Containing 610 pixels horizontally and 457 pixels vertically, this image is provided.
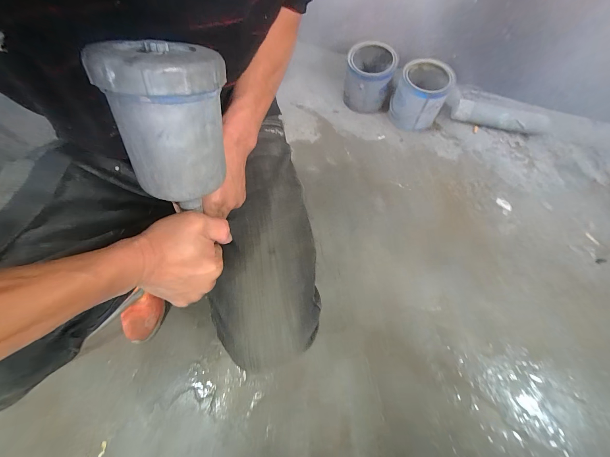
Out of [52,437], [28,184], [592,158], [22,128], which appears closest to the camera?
[28,184]

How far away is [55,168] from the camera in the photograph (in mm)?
335

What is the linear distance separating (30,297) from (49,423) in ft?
2.18

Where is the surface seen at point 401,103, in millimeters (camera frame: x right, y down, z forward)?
(312, -405, 849)

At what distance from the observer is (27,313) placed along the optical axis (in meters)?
0.18

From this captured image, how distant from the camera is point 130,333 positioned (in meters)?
0.63

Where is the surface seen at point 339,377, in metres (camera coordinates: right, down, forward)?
(0.081, 0.350, 0.617)

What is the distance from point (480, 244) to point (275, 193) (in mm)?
659

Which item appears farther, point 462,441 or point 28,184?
point 462,441

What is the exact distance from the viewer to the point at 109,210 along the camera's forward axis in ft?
1.25

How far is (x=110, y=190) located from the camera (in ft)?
1.26

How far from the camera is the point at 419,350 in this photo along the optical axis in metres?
0.64

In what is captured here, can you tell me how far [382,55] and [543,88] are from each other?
0.51 meters

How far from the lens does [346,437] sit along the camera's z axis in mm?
572

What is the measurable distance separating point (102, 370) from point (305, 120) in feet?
3.01

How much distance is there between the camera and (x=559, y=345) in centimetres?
65.5

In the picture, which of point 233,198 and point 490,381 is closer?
point 233,198

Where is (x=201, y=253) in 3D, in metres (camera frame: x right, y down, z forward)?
(-0.113, 0.028, 0.286)

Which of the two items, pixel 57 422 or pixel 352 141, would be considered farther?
pixel 352 141

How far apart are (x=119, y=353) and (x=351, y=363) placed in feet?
1.85

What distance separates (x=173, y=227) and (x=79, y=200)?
18.7 centimetres

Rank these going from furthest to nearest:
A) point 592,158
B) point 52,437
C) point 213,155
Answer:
point 592,158, point 52,437, point 213,155

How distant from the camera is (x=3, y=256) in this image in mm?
274
